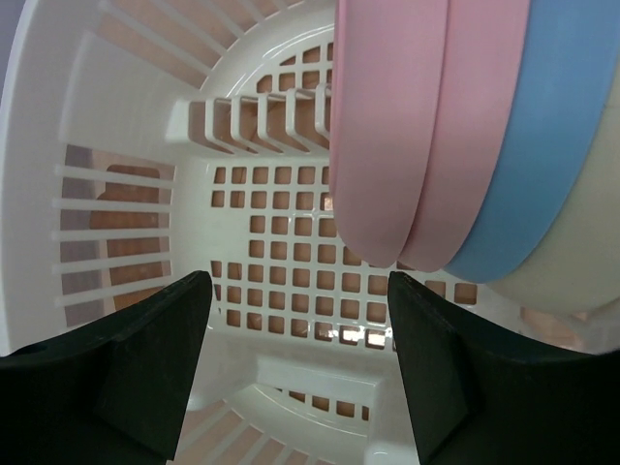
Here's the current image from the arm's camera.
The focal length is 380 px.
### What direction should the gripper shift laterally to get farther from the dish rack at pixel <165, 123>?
Right.

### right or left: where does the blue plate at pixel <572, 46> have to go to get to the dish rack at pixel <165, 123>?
Left.

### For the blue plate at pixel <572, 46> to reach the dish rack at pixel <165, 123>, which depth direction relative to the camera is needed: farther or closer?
Farther.

